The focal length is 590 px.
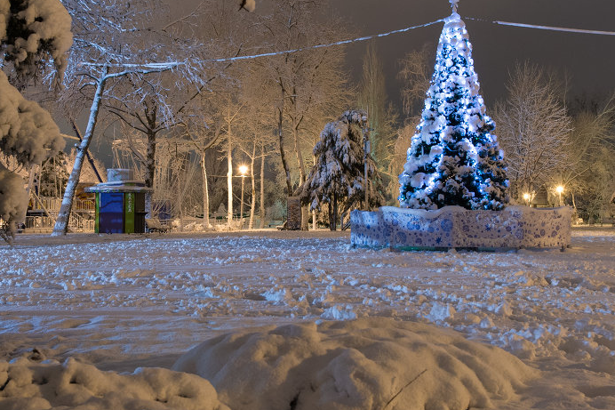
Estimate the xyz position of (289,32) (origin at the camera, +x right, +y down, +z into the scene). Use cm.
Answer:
(-93, -862, 2925)

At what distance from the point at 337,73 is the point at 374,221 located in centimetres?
1783

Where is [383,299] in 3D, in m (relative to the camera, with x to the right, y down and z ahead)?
(0.88, 1.09, 7.06)

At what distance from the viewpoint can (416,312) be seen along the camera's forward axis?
6.24m

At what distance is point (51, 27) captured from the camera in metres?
4.00

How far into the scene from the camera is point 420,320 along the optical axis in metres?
5.81

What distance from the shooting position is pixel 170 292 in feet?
24.2

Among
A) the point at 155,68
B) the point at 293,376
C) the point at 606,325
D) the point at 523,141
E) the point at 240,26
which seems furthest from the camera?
the point at 523,141

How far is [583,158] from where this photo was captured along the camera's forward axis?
1844 inches

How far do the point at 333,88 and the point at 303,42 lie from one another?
3.62 meters

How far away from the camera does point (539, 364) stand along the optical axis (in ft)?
14.2

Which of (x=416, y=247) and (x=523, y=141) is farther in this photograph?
(x=523, y=141)

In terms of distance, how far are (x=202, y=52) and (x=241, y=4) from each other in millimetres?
19475

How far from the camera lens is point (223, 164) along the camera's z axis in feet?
157

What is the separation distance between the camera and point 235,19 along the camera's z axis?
29.8 metres

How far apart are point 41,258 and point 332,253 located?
243 inches

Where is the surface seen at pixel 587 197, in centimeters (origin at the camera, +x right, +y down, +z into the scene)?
(2265, -65, 4945)

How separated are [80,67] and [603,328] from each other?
17395mm

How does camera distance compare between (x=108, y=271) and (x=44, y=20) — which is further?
(x=108, y=271)

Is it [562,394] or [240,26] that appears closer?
[562,394]

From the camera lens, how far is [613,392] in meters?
3.67

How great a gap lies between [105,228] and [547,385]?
18.6 metres

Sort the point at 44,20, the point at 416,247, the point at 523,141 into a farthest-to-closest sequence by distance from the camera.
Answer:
the point at 523,141 → the point at 416,247 → the point at 44,20
